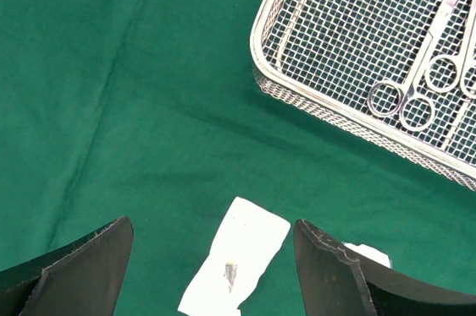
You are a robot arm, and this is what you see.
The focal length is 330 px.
The horizontal offset in the image from the tool tip to the scissors at x=463, y=62 is 18.7 cm right.
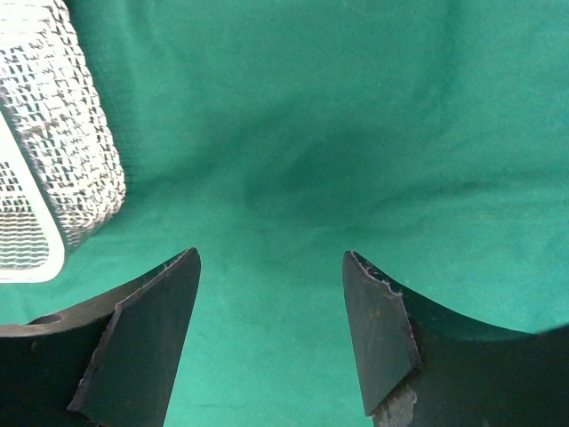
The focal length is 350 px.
The horizontal offset in the image from the tool tip to the green cloth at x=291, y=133 is 0.9 cm right.
